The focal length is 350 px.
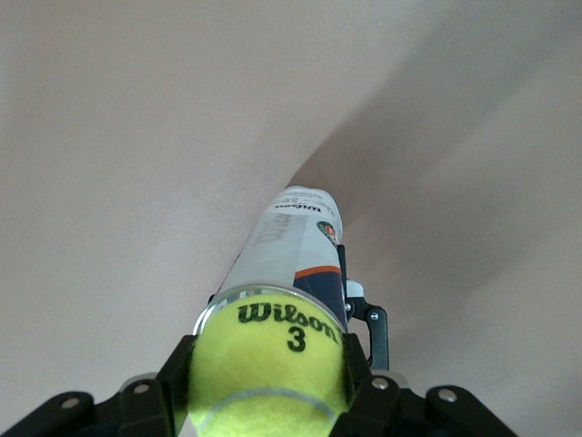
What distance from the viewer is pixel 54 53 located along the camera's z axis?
1.085 feet

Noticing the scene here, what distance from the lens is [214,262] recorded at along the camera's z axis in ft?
1.328

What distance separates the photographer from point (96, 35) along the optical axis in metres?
0.318

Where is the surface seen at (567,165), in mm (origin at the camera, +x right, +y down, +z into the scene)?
(237, -47, 300)

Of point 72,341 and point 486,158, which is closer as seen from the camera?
point 486,158

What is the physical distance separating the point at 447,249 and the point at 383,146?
12.7 centimetres

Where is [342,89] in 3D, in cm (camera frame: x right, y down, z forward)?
(4.3, -11.3, 30.6)

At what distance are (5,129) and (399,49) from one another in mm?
408

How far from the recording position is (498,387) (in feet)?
1.387

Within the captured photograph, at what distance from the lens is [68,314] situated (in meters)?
0.480

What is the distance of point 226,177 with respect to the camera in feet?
1.177

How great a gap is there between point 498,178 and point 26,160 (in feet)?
1.598

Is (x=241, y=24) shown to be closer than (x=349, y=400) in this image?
No

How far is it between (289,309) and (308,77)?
23.4 cm

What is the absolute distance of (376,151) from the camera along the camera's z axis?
0.324 m

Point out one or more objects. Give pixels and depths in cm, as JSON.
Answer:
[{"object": "tennis ball", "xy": [268, 364], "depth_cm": 12.0}]

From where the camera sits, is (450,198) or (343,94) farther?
(450,198)

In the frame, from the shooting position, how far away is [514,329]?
1.255 feet
